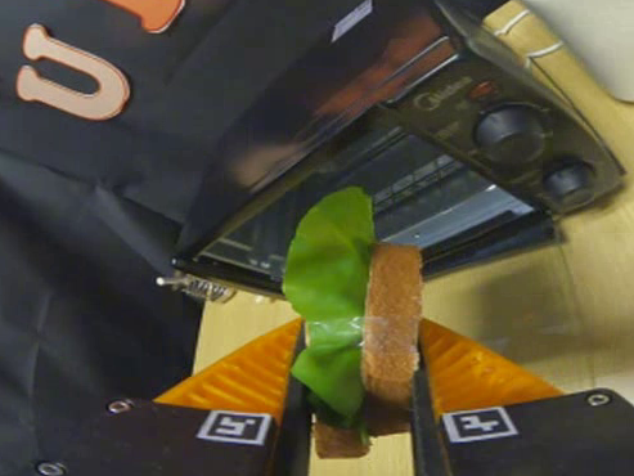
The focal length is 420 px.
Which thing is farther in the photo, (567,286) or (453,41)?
(567,286)

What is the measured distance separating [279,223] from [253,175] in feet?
0.610

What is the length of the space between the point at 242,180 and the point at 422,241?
166mm

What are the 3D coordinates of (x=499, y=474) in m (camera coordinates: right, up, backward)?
(0.030, -0.049, -0.058)

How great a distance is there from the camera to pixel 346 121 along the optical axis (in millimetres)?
210

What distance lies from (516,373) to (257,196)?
219 millimetres

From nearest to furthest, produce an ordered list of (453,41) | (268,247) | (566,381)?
1. (453,41)
2. (566,381)
3. (268,247)

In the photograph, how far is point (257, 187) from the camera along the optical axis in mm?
282

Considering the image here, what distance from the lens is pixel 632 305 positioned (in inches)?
8.59

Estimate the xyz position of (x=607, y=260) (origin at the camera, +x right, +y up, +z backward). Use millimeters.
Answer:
(199, -26, -243)

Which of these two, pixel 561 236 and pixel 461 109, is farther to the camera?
pixel 561 236

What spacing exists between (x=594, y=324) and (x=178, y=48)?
0.735 m

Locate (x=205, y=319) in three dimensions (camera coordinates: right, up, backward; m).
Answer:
(-0.260, -0.223, -0.946)

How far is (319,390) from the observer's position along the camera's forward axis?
0.107 m

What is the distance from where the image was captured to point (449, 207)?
344 millimetres

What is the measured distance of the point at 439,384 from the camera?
0.100 m

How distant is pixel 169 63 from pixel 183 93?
0.269 feet

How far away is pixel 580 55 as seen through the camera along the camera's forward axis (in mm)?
224

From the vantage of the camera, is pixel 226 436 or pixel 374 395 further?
pixel 374 395

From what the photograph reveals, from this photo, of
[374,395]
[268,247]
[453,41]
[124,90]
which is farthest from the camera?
[124,90]

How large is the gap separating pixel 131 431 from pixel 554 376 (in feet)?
0.923

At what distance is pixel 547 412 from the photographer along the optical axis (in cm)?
7.3

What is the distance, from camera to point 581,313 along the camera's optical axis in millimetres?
251
